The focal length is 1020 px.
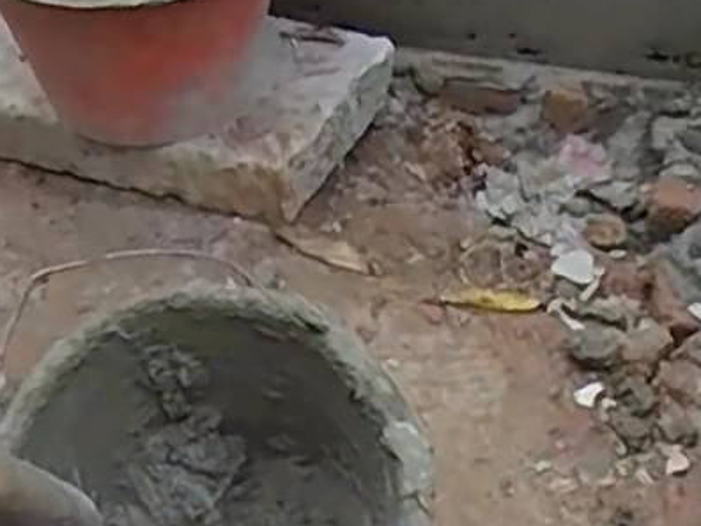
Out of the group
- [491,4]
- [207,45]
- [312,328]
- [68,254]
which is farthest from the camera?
[491,4]

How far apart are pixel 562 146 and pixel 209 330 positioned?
1.614 ft

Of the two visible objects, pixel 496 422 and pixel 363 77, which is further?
pixel 363 77

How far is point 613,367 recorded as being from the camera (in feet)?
2.678

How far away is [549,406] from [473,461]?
3.11 inches

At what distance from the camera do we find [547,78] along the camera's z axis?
1.024 metres

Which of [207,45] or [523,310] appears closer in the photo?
[207,45]

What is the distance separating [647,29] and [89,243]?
558 mm

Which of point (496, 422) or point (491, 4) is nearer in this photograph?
point (496, 422)

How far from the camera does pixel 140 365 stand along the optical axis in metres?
0.678

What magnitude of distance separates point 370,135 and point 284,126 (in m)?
0.145

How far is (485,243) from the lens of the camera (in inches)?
37.77

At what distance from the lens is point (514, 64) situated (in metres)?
1.023

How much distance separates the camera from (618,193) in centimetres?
98.4

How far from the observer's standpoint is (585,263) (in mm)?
941

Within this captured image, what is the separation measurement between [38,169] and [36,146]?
28 mm

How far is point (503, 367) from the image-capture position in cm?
82.6

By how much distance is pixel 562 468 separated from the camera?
0.763 meters

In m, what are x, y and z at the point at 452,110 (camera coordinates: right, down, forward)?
(0.102, -0.154, 1.037)

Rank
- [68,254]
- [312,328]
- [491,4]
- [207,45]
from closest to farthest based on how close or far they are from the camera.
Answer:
[312,328] < [207,45] < [68,254] < [491,4]

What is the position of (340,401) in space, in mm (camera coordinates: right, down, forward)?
(-7, 89, 668)

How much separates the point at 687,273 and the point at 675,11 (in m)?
0.266

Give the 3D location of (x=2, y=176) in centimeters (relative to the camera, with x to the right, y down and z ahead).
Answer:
(-33.1, -8.2, 95.0)
